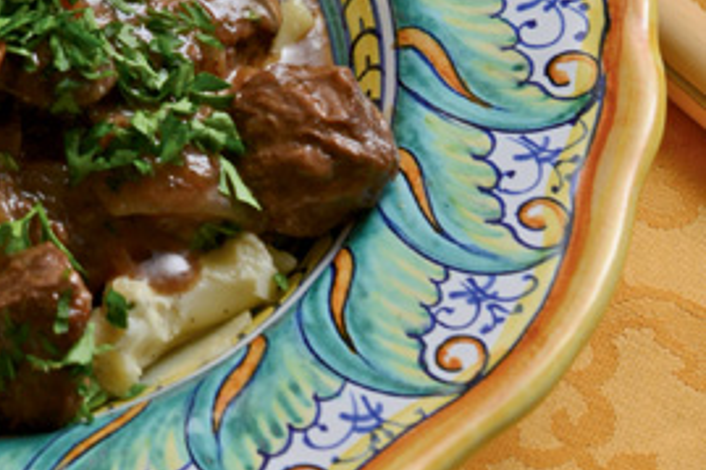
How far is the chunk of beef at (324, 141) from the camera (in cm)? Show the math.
Edge pixels: (312, 66), (312, 237)
Physical span ≈ 2.6 cm
Span in pixels = 237 - 66 = 171 px
Focal length ≈ 5420 px
Depth = focal length * physical span / span in pixels = 5420 * 2.6 / 171 = 82.4 cm
